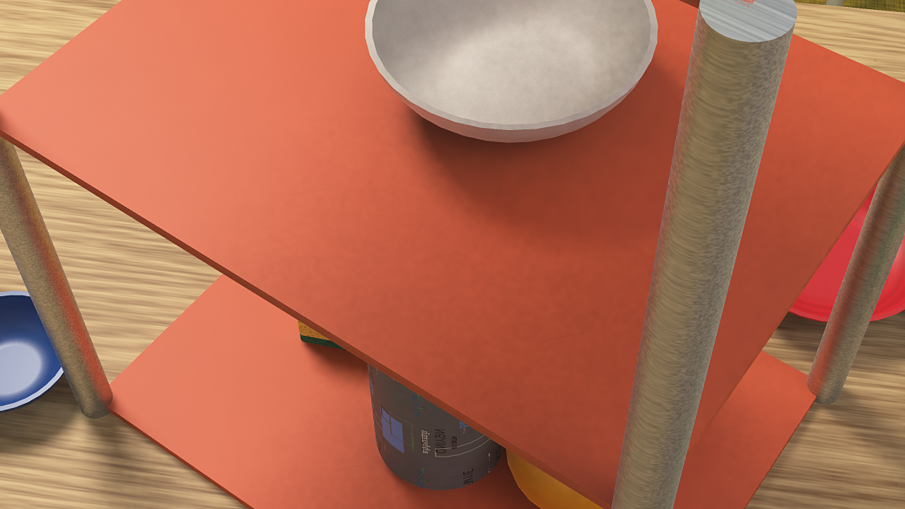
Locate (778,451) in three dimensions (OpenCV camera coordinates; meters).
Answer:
(0.180, 0.109, 0.747)

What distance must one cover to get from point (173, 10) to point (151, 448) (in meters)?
0.262

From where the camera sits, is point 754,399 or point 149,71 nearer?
point 149,71

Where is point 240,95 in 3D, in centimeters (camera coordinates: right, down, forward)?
(-9.3, -7.0, 59.3)

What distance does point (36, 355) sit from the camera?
2.604 ft

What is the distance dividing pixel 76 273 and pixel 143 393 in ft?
0.349

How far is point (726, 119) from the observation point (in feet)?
0.959

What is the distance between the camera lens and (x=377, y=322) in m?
0.518

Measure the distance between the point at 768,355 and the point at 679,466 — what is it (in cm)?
38.4

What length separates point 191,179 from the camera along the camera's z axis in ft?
1.849

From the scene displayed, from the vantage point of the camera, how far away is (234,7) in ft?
2.060

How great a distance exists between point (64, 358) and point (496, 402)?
0.319 m

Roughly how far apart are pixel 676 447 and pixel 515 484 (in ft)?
1.110

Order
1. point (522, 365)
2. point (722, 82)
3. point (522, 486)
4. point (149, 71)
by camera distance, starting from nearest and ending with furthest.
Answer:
point (722, 82) < point (522, 365) < point (149, 71) < point (522, 486)

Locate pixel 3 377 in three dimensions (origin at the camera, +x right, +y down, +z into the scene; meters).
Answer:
(-0.261, 0.072, 0.784)

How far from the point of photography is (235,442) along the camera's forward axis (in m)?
0.755

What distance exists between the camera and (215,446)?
0.753 meters

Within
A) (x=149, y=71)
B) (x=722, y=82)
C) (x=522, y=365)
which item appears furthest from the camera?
(x=149, y=71)

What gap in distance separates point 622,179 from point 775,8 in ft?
0.924

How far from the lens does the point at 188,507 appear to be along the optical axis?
737 mm

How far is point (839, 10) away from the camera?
97.2 cm

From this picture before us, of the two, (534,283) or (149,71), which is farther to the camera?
(149,71)

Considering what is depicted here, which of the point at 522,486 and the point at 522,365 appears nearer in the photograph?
the point at 522,365
